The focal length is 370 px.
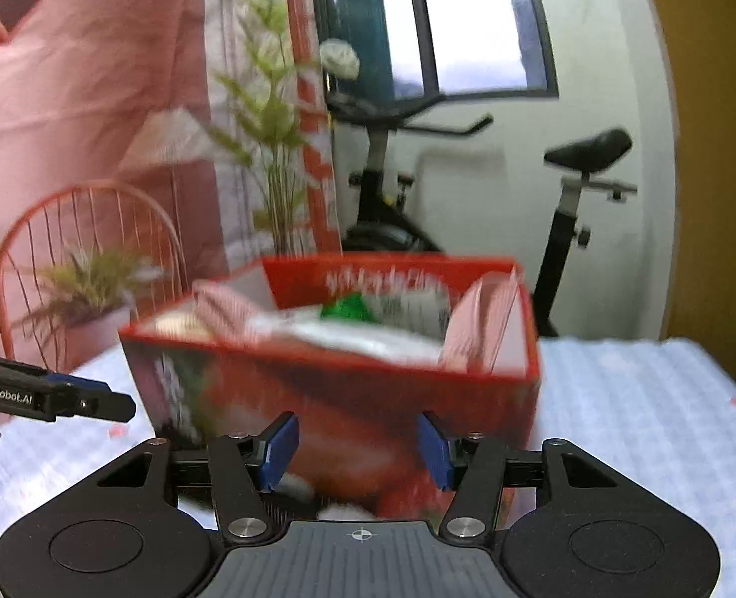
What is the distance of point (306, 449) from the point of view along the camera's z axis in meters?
0.21

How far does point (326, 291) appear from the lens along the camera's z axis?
43.3cm

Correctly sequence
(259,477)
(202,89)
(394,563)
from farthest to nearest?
1. (202,89)
2. (259,477)
3. (394,563)

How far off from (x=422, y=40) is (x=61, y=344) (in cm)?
158.1

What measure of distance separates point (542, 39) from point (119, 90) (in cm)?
130.0

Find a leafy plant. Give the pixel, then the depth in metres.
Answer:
(271, 118), 0.842 metres

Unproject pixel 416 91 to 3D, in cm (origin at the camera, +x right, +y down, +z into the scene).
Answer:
(20.6, -86.9, 136.8)

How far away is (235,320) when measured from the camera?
0.31m

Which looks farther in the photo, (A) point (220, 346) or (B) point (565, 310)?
(B) point (565, 310)

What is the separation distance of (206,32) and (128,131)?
0.32 metres

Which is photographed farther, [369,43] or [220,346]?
[369,43]

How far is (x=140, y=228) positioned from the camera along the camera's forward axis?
617 millimetres

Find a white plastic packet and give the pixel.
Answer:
[365, 337]

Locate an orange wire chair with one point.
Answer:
(86, 243)

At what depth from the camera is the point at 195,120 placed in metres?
0.67

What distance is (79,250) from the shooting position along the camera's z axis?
0.52m

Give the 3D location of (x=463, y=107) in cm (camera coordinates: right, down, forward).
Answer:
(33.5, -67.8, 115.2)

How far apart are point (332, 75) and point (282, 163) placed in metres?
0.80

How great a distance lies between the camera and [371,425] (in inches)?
7.52

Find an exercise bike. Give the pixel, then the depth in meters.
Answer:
[560,245], 0.847 meters

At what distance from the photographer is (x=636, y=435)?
0.26 meters
